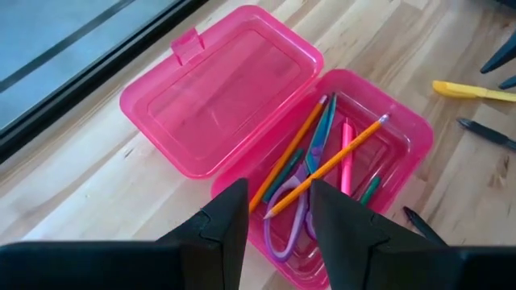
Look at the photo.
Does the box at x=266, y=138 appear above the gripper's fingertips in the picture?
yes
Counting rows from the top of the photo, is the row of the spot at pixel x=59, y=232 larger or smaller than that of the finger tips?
larger
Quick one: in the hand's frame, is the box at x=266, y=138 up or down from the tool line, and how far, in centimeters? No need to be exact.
4 down
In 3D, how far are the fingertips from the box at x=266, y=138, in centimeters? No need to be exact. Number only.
20
